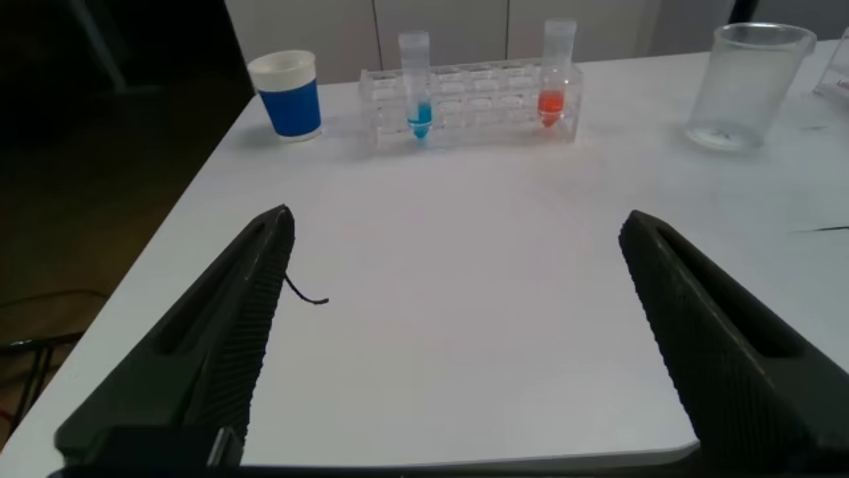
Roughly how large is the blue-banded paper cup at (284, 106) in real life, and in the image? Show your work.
Real size: about 10.6 cm
Endpoints: (280, 52), (288, 140)
Size in the image = sqrt((288 - 280)^2 + (140 - 52)^2) = 88 px
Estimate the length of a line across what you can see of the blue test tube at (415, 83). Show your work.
Real size: about 10.7 cm
Endpoints: (414, 32), (417, 137)
Size in the image = sqrt((417 - 414)^2 + (137 - 32)^2) = 105 px
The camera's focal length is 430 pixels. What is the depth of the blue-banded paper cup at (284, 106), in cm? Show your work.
Depth = focal length * real size / size in the image = 430 * 10.6 / 88 = 51.8 cm
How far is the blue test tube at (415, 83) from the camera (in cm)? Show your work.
Depth = focal length * real size / size in the image = 430 * 10.7 / 105 = 43.8 cm
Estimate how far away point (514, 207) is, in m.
0.402
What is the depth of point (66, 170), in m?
2.269
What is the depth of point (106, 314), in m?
0.341
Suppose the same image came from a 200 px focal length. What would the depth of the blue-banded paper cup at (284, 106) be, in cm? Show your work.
Depth = focal length * real size / size in the image = 200 * 10.6 / 88 = 24.1 cm
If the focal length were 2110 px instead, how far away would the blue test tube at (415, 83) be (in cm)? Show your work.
Depth = focal length * real size / size in the image = 2110 * 10.7 / 105 = 215.0 cm
